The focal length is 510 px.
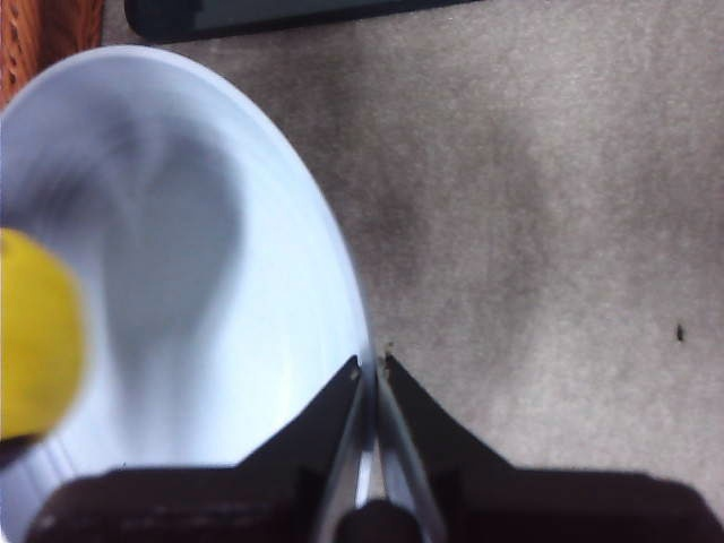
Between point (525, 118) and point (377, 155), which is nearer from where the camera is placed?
point (525, 118)

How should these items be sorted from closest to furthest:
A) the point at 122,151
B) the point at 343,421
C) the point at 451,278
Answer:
the point at 343,421, the point at 122,151, the point at 451,278

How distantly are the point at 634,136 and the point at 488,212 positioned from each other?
0.185ft

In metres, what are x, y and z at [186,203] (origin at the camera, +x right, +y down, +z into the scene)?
(-0.065, -0.024, 0.180)

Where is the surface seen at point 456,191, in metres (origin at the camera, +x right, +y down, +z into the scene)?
(0.035, -0.032, 0.209)

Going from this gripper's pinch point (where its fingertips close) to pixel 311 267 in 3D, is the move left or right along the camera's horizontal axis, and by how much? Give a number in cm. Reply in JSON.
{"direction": "left", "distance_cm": 1.9}

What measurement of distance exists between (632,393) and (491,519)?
15.0cm

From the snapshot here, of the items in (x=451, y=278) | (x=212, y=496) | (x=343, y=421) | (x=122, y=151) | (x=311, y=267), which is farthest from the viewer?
(x=451, y=278)

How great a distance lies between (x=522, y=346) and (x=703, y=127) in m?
0.097

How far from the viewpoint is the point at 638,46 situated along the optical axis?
0.592ft

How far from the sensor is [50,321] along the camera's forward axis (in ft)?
0.526

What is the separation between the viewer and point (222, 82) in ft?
0.511

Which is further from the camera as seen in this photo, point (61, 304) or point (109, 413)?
point (109, 413)

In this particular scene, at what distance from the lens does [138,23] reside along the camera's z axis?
11.28 inches

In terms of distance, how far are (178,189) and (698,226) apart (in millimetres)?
178

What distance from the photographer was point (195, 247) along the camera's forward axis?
7.16 inches

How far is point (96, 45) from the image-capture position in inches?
11.87

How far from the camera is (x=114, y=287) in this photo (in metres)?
0.194

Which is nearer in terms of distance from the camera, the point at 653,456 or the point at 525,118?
the point at 653,456

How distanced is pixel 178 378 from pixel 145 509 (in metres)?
0.144

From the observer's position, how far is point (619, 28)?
183 mm

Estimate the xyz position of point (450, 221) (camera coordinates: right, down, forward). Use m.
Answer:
(0.033, -0.020, 0.209)

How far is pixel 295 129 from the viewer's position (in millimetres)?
242

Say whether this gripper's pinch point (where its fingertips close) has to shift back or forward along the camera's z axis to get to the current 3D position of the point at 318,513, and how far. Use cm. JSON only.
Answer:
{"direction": "back", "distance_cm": 5.1}

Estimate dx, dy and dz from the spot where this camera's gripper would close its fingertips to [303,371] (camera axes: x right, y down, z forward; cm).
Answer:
(-2.3, 0.3, 4.0)

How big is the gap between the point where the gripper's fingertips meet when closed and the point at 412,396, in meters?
0.020

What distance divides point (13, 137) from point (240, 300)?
0.309 feet
